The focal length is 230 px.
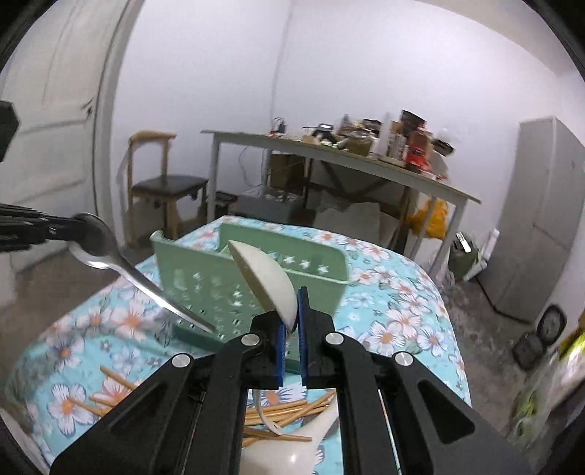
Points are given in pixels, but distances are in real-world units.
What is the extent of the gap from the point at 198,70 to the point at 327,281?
173.1cm

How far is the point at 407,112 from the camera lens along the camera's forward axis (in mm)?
1268

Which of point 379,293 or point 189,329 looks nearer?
point 189,329

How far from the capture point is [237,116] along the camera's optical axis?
174.1 cm

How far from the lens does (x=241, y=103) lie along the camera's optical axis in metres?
1.717

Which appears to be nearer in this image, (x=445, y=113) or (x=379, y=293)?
(x=379, y=293)

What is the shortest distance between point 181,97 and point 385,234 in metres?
1.630

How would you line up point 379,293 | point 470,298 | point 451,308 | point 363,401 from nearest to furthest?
point 363,401
point 379,293
point 451,308
point 470,298

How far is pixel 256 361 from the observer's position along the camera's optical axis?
0.079 meters

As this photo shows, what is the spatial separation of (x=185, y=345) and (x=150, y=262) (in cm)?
19.0

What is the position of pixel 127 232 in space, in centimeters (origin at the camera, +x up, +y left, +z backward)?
(5.5, 107.2, -120.4)

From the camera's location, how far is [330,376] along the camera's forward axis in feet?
0.233

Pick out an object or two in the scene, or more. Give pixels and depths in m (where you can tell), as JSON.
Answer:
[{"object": "white ceramic spoon", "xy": [269, 281], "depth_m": 0.098}, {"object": "caddy", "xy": [205, 289], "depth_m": 0.204}, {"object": "white door", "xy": [48, 110]}, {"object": "metal spoon", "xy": [121, 265]}]

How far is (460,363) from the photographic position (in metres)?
0.244

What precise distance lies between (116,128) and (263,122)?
5.061 feet

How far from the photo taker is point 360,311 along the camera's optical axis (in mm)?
335

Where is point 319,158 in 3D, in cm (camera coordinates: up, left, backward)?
(31.2, -11.1, -80.2)

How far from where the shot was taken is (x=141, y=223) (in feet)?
4.193
